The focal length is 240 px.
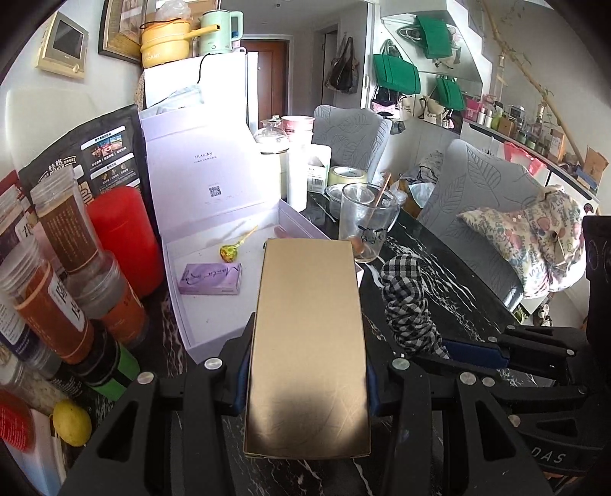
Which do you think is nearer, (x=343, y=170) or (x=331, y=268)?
(x=331, y=268)

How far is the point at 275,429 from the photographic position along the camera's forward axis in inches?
2.57

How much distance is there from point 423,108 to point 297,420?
2692 millimetres

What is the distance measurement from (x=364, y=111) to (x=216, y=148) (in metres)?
0.613

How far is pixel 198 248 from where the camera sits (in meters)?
0.378

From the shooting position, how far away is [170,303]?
29.7 cm

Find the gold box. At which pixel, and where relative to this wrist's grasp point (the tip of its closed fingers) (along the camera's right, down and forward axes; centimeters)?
[307,343], offset (0.2, -0.2, -4.5)

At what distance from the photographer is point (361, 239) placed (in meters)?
0.342

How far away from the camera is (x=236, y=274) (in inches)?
12.62

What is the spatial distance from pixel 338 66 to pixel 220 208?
226.5 cm

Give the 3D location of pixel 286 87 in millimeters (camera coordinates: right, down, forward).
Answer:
(-282, -2780, 3063)

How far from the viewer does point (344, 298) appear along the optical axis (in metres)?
0.098

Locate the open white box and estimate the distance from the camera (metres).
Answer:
(214, 213), 0.365 metres

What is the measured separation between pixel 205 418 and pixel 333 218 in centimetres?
45.9

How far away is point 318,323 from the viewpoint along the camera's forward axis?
0.091 metres

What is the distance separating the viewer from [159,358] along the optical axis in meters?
0.231

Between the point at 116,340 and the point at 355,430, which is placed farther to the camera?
the point at 116,340

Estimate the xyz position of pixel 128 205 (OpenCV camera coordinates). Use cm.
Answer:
(-22.4, -6.8, 23.2)

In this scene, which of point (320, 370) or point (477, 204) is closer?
point (320, 370)
